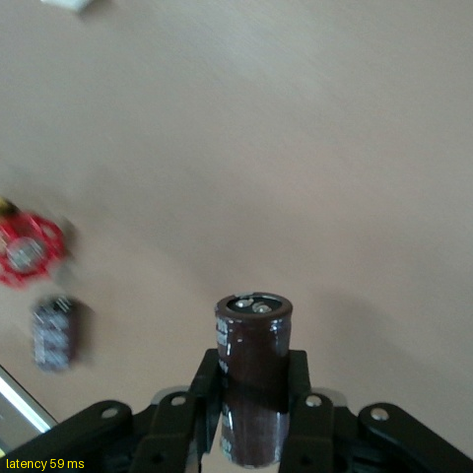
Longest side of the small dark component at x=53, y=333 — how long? 5.4cm
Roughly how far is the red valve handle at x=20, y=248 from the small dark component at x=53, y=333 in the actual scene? 6.5cm
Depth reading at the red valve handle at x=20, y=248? 24.2cm
